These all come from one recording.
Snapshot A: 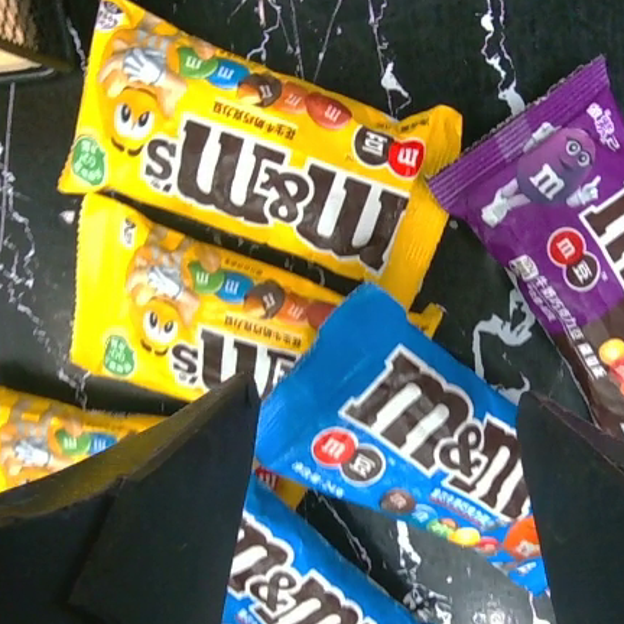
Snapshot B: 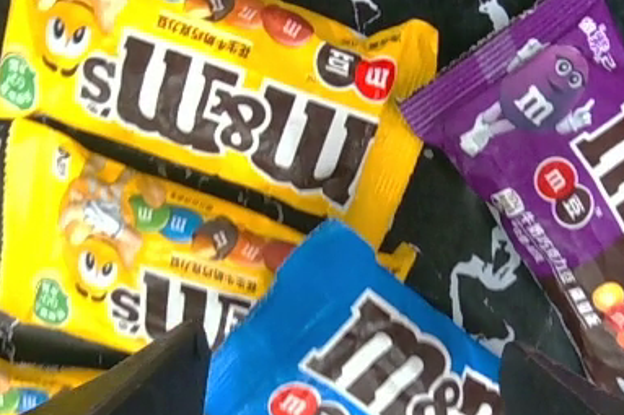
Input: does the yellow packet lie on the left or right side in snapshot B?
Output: left
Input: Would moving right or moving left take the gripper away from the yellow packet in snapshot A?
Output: right
